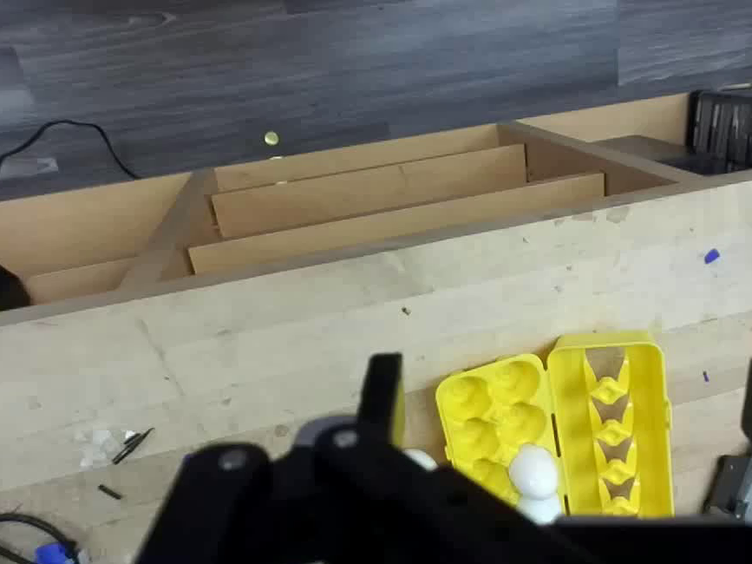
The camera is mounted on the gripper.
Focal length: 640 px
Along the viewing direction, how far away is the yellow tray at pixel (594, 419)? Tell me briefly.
Maybe 62.2 cm.
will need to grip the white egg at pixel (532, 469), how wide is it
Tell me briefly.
About 4.6 cm across.
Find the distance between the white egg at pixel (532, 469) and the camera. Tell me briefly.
Around 59.6 cm.
